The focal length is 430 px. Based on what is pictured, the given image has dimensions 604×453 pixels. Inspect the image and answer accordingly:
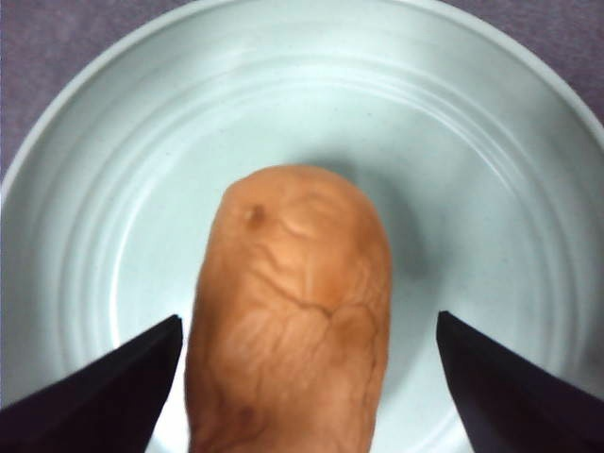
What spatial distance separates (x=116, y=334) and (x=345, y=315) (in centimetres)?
9.1

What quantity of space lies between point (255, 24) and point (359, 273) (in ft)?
0.276

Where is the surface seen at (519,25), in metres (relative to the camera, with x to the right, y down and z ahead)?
(0.071, -0.067, 0.145)

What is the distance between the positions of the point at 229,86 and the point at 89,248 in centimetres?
7.1

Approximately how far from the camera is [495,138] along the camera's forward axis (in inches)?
5.22

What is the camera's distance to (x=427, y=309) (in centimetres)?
13.9

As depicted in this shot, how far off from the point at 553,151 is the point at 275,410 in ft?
0.348

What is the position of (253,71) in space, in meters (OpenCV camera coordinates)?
(-0.018, -0.049, 0.136)

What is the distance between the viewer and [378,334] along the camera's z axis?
9.7 centimetres

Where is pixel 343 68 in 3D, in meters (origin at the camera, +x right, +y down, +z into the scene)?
(0.010, -0.049, 0.135)

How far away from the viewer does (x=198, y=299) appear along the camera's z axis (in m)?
0.104

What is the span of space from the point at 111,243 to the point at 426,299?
10.6cm

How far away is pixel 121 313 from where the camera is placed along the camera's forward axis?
0.476ft

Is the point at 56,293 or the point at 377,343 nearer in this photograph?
the point at 377,343

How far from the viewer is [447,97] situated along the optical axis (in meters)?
0.132

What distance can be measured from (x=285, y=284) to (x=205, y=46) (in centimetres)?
8.2

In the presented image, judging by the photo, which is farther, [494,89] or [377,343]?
[494,89]

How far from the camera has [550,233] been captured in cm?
13.3

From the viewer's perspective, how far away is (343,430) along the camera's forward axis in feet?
0.312

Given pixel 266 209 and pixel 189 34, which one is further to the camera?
pixel 189 34

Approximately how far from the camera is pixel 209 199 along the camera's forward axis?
0.469ft
